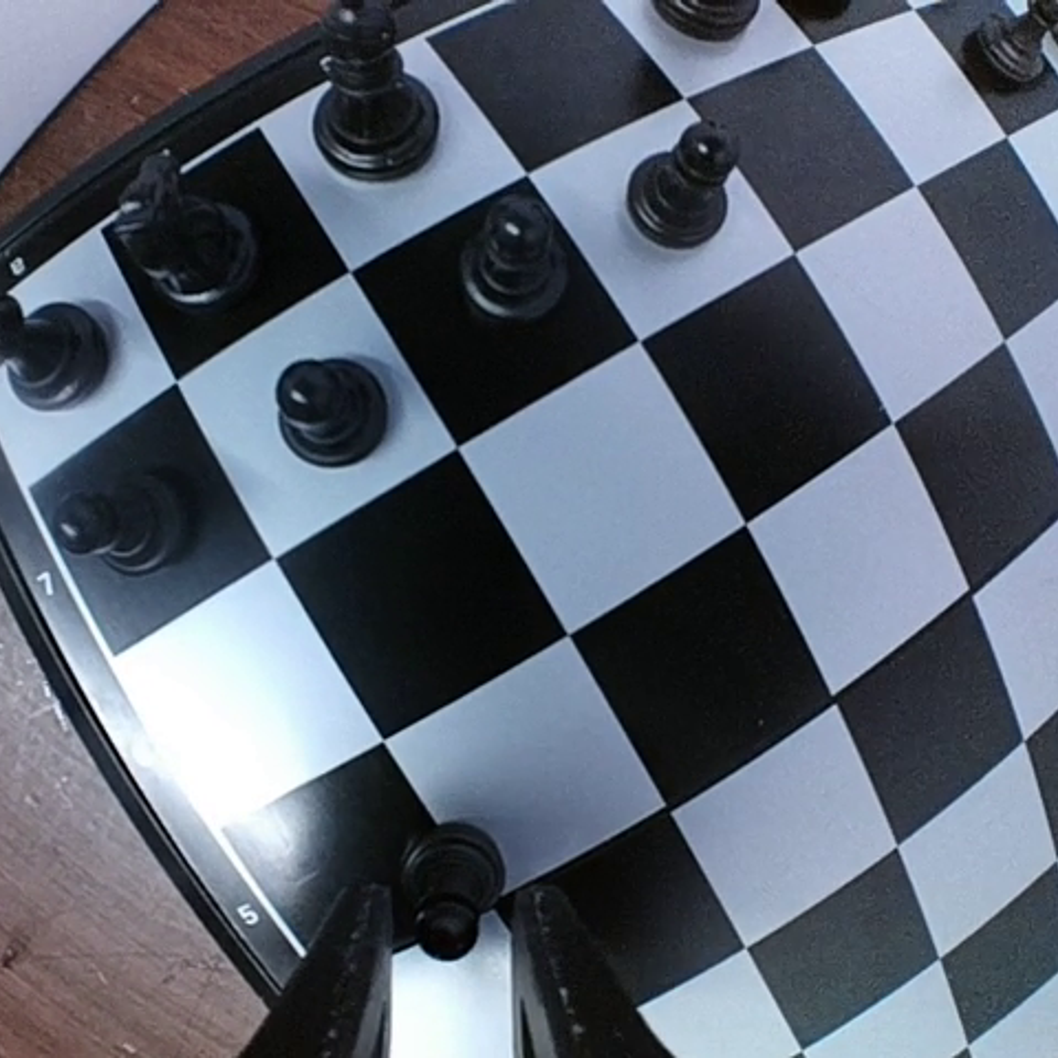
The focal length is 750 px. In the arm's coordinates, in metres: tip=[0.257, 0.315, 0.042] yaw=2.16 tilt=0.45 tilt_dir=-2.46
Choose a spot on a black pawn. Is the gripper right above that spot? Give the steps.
Black pawn: at (450, 871)
Spot straight below the gripper: (451, 923)
Error right in the picture ≈ 0.000 m
Error up in the picture ≈ 0.005 m
Picture right, in the arm's axes = (cos(yaw), sin(yaw)) = (cos(2.16), sin(2.16)) = (-0.556, 0.831)
Picture up, in the arm's axes = (-sin(yaw), cos(yaw)) = (-0.831, -0.556)
Move = error right × picture right + error up × picture up = 0.000 × (-0.556, 0.831) + 0.005 × (-0.831, -0.556) = (-0.004, -0.003) m
Target = tip + move = (0.257, 0.315) + (-0.004, -0.003) = (0.253, 0.312) m
Length of the move = √((-0.004)² + (-0.003)²) = 0.005 m
Lined up (within 0.02 m)? 0.005 < 0.02, so yes
